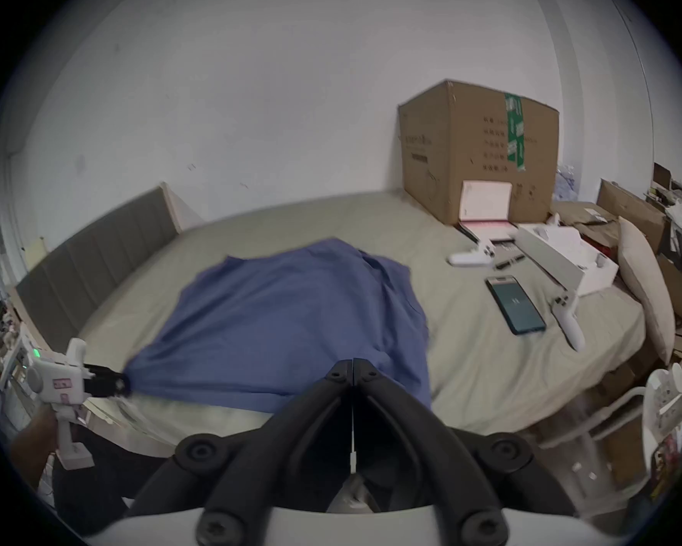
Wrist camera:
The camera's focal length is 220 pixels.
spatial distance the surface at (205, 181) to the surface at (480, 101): 1439 mm
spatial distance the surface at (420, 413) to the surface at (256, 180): 1332 mm
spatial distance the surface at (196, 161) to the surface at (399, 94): 1237 mm
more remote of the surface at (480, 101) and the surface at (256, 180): the surface at (256, 180)
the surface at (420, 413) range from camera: 62 mm
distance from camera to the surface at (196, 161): 1039 mm
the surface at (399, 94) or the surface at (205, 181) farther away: the surface at (205, 181)
